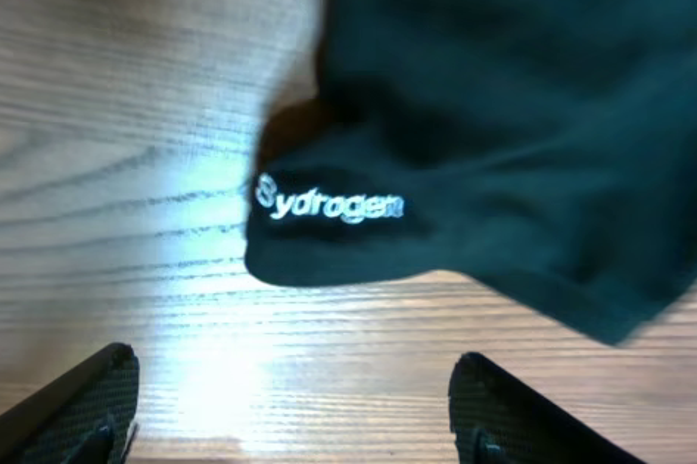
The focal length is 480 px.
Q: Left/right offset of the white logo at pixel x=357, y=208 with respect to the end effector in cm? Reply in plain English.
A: 1.9cm to the right, roughly.
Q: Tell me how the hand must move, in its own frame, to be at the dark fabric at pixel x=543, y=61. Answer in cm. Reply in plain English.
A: You'd move 6.2cm to the right, 5.1cm up and 5.2cm forward.
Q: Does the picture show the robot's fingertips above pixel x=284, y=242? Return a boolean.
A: False.
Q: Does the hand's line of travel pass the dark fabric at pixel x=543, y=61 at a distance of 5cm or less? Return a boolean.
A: False
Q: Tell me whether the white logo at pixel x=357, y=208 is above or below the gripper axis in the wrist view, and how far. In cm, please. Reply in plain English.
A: Roughly 0.4cm up.
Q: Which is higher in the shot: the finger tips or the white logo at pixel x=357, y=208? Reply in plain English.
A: In the shot, the white logo at pixel x=357, y=208 appears higher than the finger tips.
